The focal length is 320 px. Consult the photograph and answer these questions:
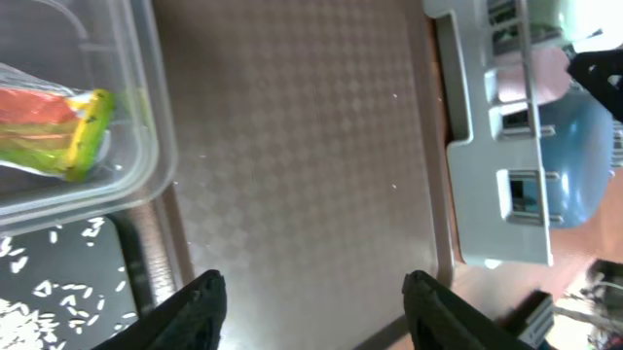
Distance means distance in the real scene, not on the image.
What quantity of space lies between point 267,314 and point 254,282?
31mm

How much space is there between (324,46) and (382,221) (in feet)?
0.598

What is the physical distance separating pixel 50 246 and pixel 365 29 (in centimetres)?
30.9

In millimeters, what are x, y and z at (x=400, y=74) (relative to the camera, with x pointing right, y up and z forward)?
(95, 111, 346)

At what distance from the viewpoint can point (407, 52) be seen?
351 millimetres

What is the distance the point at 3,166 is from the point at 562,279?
0.824 metres

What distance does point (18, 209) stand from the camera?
0.148 meters

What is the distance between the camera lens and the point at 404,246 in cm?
35.2

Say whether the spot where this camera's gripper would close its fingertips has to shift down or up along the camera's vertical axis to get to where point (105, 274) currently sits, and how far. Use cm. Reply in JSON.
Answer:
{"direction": "down", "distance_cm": 2.8}

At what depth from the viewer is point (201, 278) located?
85 millimetres

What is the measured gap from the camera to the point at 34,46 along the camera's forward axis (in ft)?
0.569

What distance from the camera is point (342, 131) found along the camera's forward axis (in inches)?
11.85

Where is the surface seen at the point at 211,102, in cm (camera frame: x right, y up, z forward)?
(-7.5, 5.4, 23.2)

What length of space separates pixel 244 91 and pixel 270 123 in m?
0.032

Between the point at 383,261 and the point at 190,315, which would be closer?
the point at 190,315

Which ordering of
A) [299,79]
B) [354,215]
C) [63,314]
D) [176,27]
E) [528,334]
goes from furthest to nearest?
[528,334] > [354,215] > [299,79] > [176,27] > [63,314]

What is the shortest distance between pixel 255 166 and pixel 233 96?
2.22 inches

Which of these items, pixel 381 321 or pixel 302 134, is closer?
pixel 302 134

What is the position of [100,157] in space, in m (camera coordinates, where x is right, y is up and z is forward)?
(-0.128, 0.011, 0.188)

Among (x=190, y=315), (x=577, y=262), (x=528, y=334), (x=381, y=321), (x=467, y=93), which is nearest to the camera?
(x=190, y=315)

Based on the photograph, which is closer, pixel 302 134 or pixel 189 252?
pixel 189 252

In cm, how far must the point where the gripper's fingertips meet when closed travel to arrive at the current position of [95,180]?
15.9

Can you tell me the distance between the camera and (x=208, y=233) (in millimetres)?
231

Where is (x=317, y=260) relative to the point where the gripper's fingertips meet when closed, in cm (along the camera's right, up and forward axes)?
(0.5, -4.2, 19.1)

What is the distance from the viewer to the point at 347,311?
0.306 metres

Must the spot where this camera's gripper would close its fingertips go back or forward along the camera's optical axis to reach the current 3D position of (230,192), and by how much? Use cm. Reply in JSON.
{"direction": "forward", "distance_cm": 14.5}

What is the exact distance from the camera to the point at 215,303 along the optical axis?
8.7 centimetres
